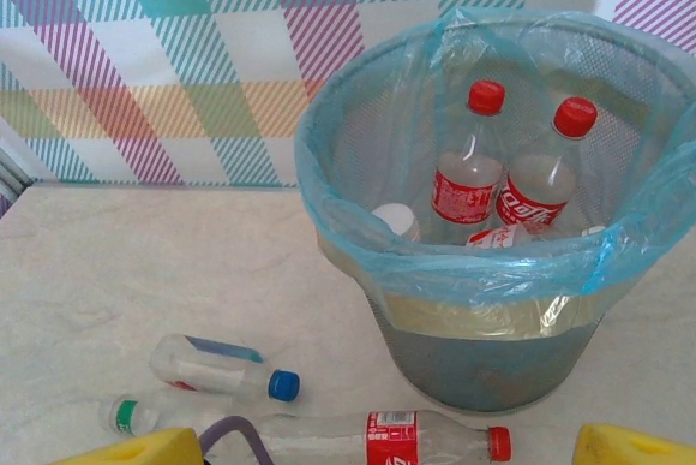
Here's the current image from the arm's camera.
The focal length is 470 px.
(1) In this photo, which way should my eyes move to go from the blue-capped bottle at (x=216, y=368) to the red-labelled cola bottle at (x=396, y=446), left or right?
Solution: right
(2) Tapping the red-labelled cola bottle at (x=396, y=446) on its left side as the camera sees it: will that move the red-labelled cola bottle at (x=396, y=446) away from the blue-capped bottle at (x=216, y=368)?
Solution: yes
